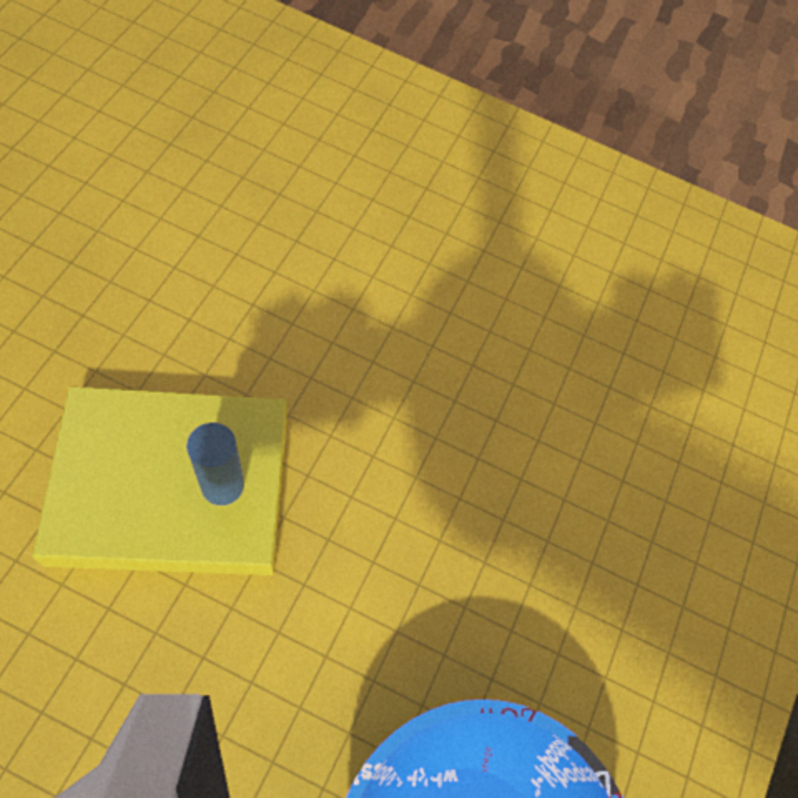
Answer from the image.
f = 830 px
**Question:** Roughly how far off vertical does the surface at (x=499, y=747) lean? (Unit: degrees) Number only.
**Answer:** 31

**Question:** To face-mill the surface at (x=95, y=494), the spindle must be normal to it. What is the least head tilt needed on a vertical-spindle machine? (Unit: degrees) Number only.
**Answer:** 0

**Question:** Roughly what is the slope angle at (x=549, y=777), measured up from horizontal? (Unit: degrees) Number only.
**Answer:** 61

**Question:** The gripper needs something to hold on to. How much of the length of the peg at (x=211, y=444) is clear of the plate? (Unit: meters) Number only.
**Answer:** 0.035

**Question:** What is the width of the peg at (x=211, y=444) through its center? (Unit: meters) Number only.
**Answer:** 0.014

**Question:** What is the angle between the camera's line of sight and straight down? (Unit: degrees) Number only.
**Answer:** 26

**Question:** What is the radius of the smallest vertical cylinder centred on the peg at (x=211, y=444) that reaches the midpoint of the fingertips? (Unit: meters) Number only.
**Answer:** 0.105

